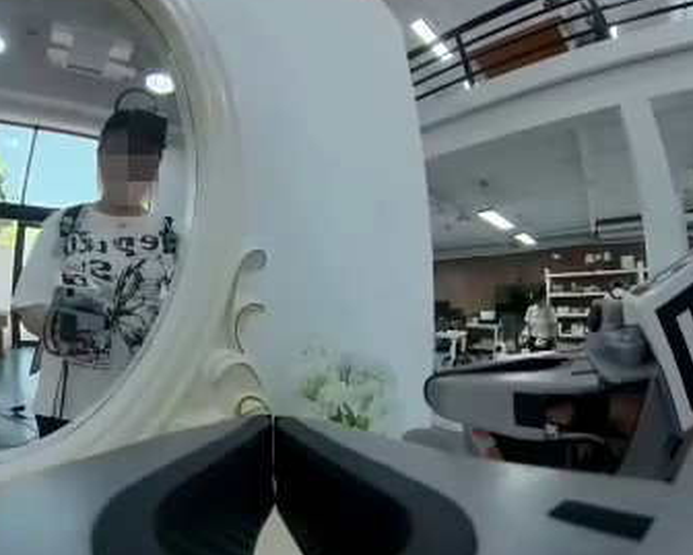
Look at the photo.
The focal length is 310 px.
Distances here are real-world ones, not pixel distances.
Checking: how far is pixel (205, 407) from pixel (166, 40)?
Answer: Somewhere around 0.428 m.
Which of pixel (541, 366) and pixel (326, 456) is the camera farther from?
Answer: Pixel (541, 366) lies farther out.
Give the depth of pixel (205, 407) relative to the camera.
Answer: 0.292 m from the camera.
